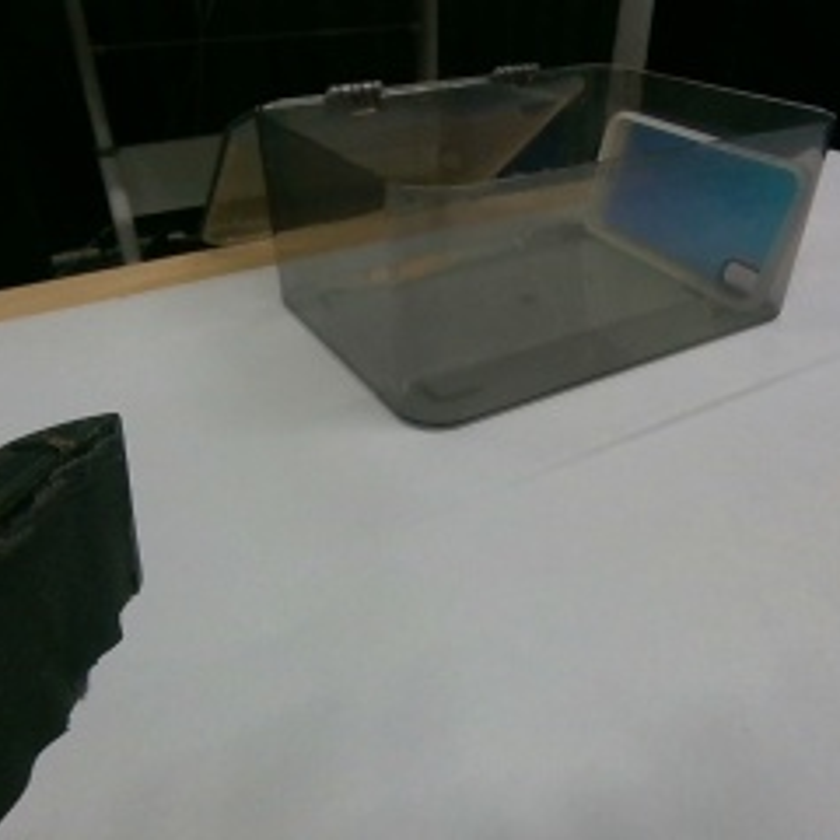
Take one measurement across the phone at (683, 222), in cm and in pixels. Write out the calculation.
Real size ≈ 5.5 cm
Edge pixels: (667, 272), (711, 139)
Apparent size = √((711 - 667)² + (272 - 139)²) = 140 px
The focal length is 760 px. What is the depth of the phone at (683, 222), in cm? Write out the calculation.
Depth = focal length · real size / apparent size = 760 · 5.5 / 140 = 29.9 cm
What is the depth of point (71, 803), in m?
0.180
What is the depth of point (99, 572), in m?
0.081
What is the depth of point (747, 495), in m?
0.275
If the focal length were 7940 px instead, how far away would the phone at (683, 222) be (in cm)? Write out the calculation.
Depth = focal length · real size / apparent size = 7940 · 5.5 / 140 = 311.9 cm
